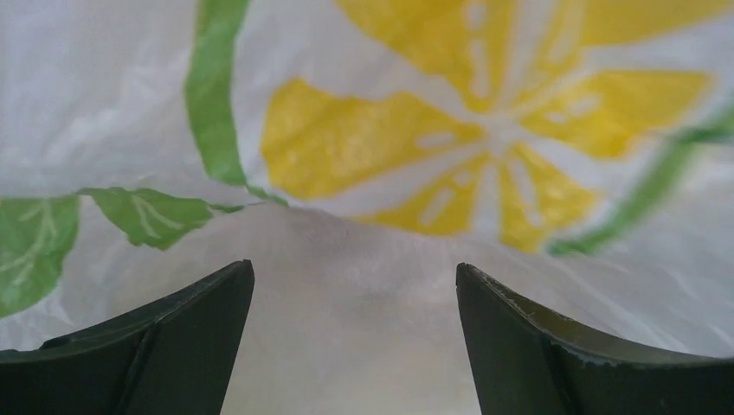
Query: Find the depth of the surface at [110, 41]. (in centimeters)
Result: 16.6
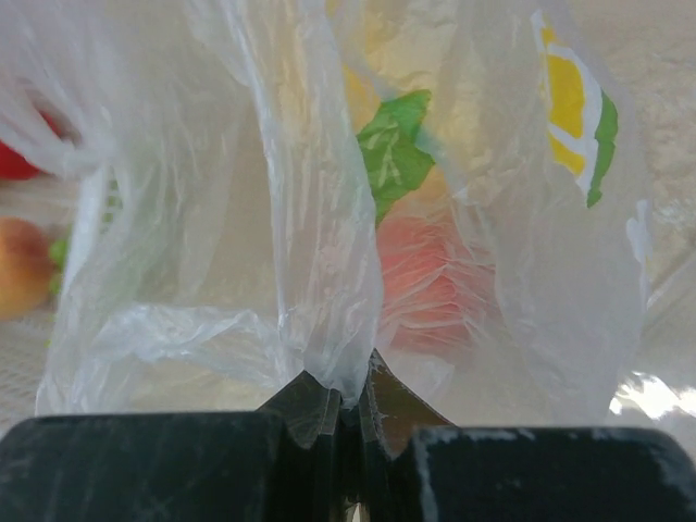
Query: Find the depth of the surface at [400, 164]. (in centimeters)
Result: 25.9
